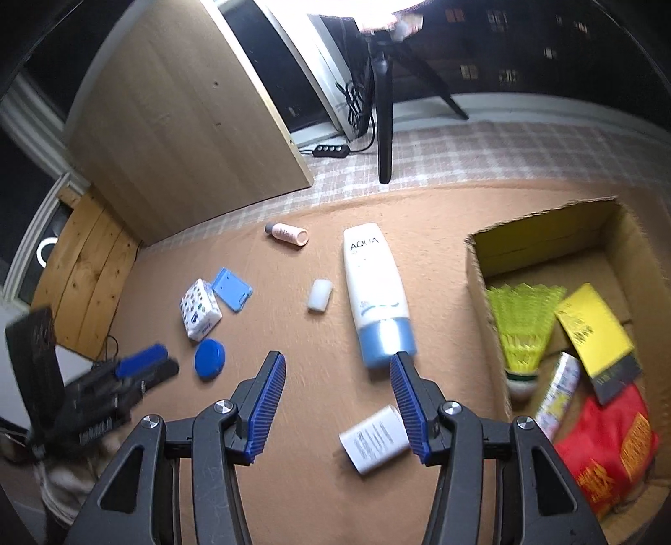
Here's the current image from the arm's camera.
Kindly provide the distance between the surface at <349, 485> and the yellow shuttlecock @ <522, 327>. Reply in plain English. -> The distance is about 18 cm.
Can you tell if the cardboard box @ <476, 276> is more than 9 cm away from the camera? -> Yes
What's the additional depth of the surface at <436, 141> compared with the white charger @ <375, 439>? Reply in plain English. -> The surface at <436, 141> is farther by 14 cm.
What's the as-the-crow-flies distance from the white charger @ <375, 439> to the cardboard box @ <476, 276>? Reply in plain English. -> About 13 cm, straight-line.
